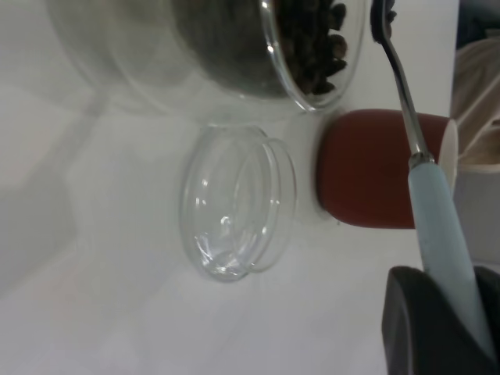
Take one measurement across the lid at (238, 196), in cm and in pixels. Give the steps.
Real span: about 9.1 cm
Opposite edges: (238, 128), (238, 279)
Apparent span = 279 - 128 = 151 px
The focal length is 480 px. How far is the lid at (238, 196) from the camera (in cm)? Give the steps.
Distance from the camera = focal length * real span / apparent span = 480 * 9.1 / 151 = 28.9 cm
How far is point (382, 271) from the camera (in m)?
0.563
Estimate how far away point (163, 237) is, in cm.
22.8
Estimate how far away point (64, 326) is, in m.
0.187
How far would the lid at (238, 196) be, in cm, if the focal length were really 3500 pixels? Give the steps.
Distance from the camera = focal length * real span / apparent span = 3500 * 9.1 / 151 = 210.9 cm
